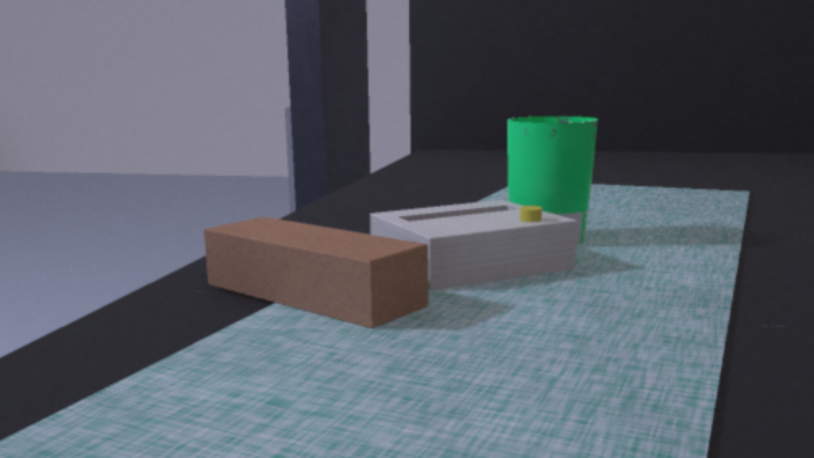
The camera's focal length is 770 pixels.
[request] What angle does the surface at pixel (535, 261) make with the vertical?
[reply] 0°
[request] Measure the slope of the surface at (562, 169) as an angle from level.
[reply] 88°
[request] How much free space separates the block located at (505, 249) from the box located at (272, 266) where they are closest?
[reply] 0.024 metres
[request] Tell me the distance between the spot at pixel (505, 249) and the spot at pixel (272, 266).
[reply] 0.133 metres
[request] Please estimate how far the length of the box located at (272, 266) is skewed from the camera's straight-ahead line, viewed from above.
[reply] 51°
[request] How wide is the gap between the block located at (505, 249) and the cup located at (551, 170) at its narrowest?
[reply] 0.006 metres
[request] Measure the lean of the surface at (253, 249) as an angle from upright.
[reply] 0°
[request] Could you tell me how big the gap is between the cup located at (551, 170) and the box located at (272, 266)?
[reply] 0.146 metres
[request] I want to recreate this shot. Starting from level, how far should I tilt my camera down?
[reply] 12°
